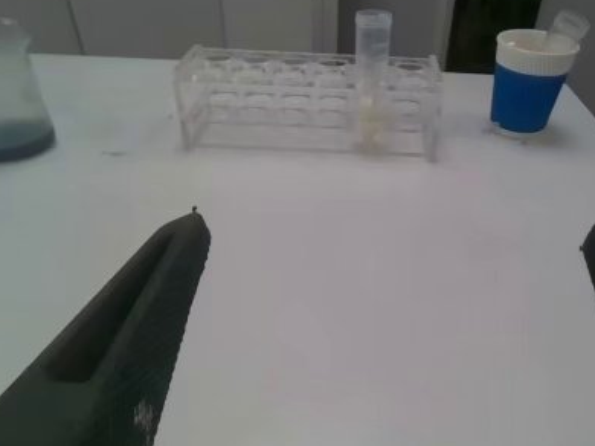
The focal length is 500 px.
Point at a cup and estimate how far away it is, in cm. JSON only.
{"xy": [533, 66], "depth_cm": 45.8}
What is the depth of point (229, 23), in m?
1.290
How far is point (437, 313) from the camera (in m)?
0.312
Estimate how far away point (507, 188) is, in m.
0.432
